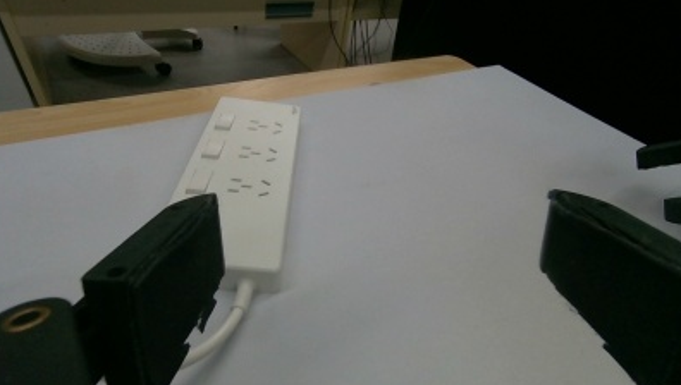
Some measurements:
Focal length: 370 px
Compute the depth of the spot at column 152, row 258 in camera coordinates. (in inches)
It's roughly 2.6 in from the lens.

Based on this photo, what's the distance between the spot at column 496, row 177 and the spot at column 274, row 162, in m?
Straight line: 0.239 m.

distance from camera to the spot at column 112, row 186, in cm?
The spot at column 112, row 186 sits about 30.5 cm away.

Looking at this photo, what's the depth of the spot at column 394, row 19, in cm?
176.0 cm, roughly.

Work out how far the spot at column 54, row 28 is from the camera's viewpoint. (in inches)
Somewhere near 44.5 in.

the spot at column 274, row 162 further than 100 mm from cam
yep

